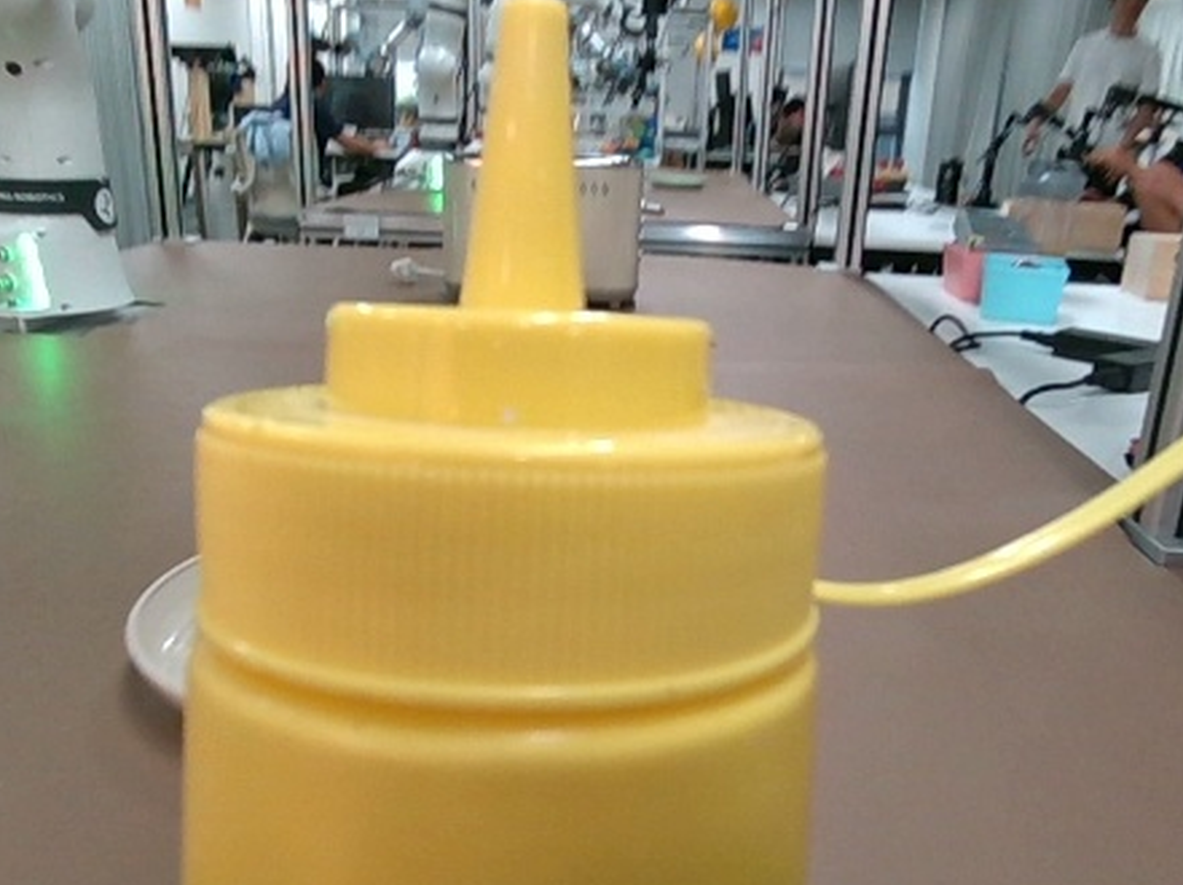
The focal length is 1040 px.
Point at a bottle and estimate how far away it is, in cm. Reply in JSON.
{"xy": [502, 714], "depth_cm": 8.1}
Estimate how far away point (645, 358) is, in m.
0.09
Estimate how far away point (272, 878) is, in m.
0.08
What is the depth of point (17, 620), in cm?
48.0
